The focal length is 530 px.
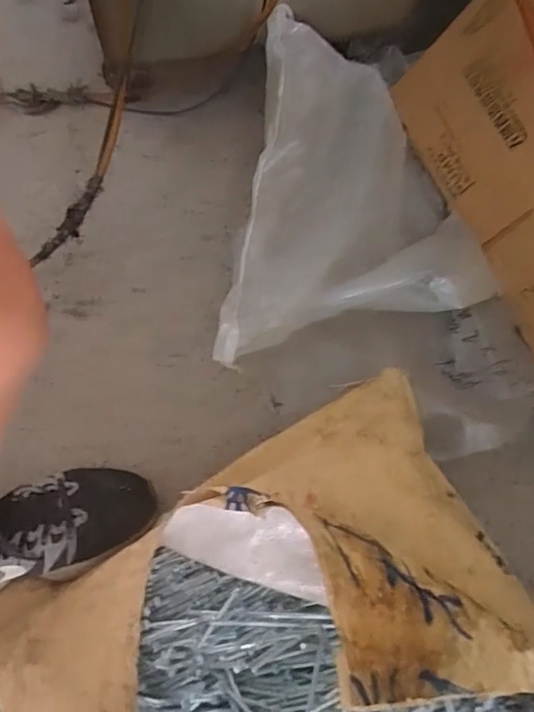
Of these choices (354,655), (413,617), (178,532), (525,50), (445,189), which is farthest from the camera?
(445,189)

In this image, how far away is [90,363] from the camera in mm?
700

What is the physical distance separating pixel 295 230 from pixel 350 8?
44.9 centimetres

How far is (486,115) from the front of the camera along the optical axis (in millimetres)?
716

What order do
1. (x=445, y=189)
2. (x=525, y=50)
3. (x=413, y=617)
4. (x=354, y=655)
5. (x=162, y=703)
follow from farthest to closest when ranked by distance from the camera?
(x=445, y=189) → (x=525, y=50) → (x=162, y=703) → (x=413, y=617) → (x=354, y=655)

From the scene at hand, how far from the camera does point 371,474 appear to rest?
507 mm

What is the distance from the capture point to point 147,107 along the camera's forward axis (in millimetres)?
844

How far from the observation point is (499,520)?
61.2cm

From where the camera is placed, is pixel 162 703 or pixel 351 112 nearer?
pixel 162 703

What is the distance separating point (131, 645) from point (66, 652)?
0.069m

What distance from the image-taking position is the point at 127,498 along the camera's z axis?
58.4cm

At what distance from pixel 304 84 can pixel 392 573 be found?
1.988 feet

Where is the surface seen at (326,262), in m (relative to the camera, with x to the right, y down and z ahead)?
(0.070, -0.112, 0.631)

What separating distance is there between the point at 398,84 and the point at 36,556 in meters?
0.811

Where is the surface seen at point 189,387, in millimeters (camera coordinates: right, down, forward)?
(-101, 40, 692)

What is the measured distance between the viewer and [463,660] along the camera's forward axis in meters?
0.390

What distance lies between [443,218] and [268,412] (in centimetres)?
37.8

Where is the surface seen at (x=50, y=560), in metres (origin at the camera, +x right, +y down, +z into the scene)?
(-0.214, 0.202, 0.531)

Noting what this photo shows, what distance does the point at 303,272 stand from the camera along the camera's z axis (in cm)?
61.7

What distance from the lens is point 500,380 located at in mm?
642

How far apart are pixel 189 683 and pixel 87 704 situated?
90 mm

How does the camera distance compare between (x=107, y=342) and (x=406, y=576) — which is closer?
(x=406, y=576)

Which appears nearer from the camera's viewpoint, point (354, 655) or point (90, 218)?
point (354, 655)
